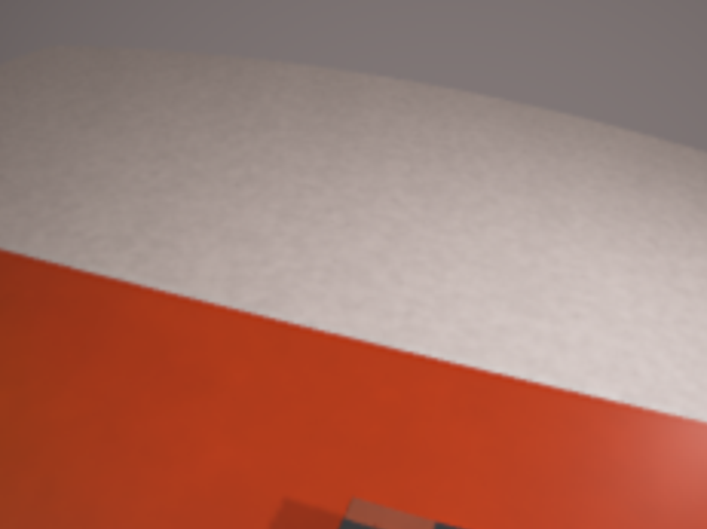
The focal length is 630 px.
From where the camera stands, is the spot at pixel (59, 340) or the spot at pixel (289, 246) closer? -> the spot at pixel (59, 340)
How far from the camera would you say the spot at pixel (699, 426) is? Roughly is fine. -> 0.36 meters
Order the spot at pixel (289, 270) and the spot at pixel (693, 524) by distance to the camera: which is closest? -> the spot at pixel (693, 524)
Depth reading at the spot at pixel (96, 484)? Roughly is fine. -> 0.30 meters
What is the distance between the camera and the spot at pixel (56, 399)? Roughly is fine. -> 0.35 meters
